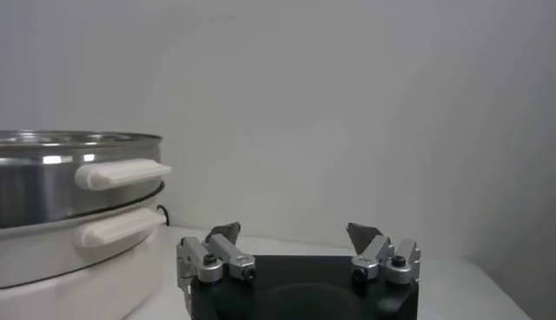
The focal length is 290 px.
- Could you tell me how far apart pixel column 350, row 171 and pixel column 502, row 212 really are? Round it.
- Roughly 28 centimetres.
- Give me the range from the camera to pixel column 140, row 265. Round it.
- Pixel column 140, row 265 sits about 36 centimetres away.
- How long would a straight line from pixel column 390, row 176 to pixel column 525, row 80 be? Round it.
- Around 27 centimetres, point to point.
- Need depth of pixel column 452, row 236 from the camera. Round it.
- Estimated at 54 centimetres.
- What's the camera's distance to pixel column 350, row 171? Round it.
- Maybe 57 centimetres.
